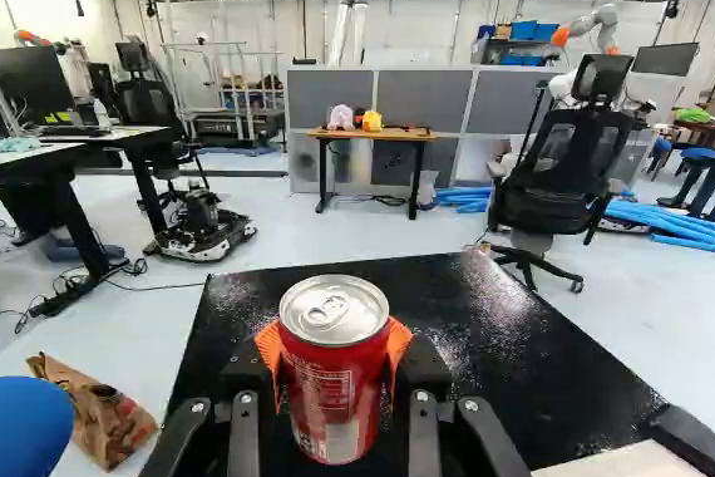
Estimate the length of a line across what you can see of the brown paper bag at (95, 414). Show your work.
Actual span ≈ 44.5 cm
Edges: (30, 357), (135, 450)
Span in the image = √((135 - 30)² + (450 - 357)²) = 140 px
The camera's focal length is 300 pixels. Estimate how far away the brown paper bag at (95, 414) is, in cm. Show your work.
Depth = focal length · actual span / span in the image = 300 · 44.5 / 140 = 95.4 cm
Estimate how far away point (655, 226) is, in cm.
239.3
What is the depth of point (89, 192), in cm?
335.6
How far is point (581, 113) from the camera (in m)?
1.283
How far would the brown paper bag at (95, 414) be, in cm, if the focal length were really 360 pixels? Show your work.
Depth = focal length · actual span / span in the image = 360 · 44.5 / 140 = 114.4 cm
